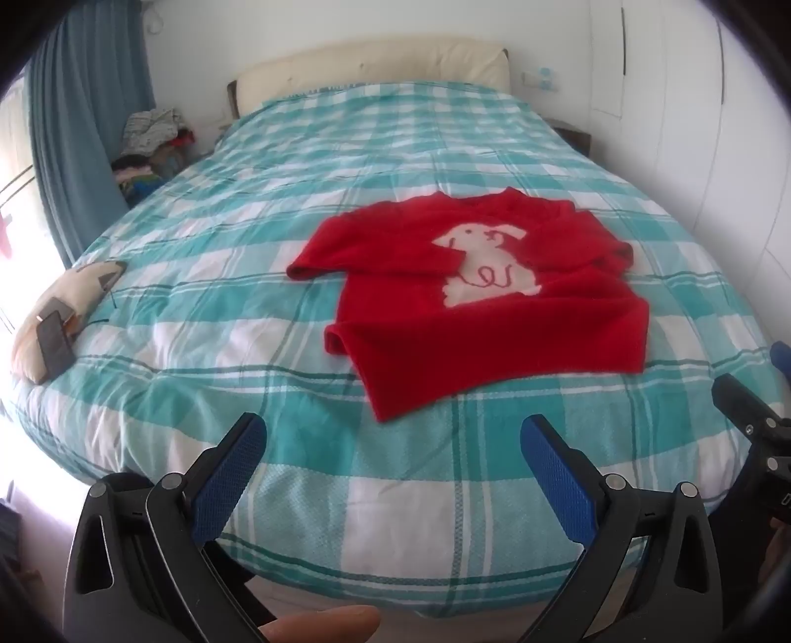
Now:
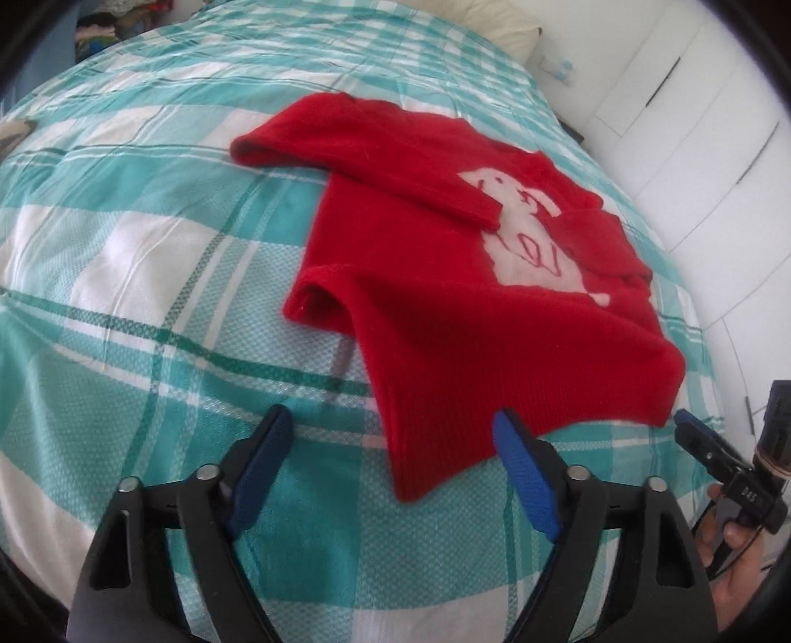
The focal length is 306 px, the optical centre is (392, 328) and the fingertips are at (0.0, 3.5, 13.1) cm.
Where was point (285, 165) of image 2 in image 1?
[321, 274]
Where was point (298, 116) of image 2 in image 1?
[320, 242]
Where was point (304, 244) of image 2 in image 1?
[335, 317]
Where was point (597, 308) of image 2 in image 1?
[527, 298]
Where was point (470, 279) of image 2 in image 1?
[428, 311]
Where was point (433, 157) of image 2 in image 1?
[413, 237]
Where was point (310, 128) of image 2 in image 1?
[329, 248]
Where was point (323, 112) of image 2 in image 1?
[334, 234]
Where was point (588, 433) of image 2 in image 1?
[527, 385]
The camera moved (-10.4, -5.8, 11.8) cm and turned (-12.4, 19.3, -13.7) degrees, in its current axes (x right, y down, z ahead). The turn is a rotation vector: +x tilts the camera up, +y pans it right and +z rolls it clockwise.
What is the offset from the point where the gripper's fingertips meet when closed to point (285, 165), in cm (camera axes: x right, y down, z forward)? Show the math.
Same point in image 1: (321, 274)
Lens distortion: too large to triangulate
Depth ≈ 20.2 cm
Right of the camera ≈ -8.3 cm
Down from the camera ≈ -12.5 cm
From the fingertips = (right, down, depth) − fingertips = (-8.3, -12.5, 20.2) − (0.0, 3.5, 13.1) = (-8.3, -16.0, 7.1) cm
Between the fingers? no
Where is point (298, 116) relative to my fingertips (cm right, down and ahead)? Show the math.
Same point in image 1: (320, 242)
Lens distortion: too large to triangulate
Depth ≈ 20.4 cm
Right of the camera ≈ -7.9 cm
Down from the camera ≈ -17.8 cm
From the fingertips = (right, down, depth) − fingertips = (-7.9, -17.8, 20.4) − (0.0, 3.5, 13.1) = (-7.9, -21.3, 7.3) cm
Between the fingers? no
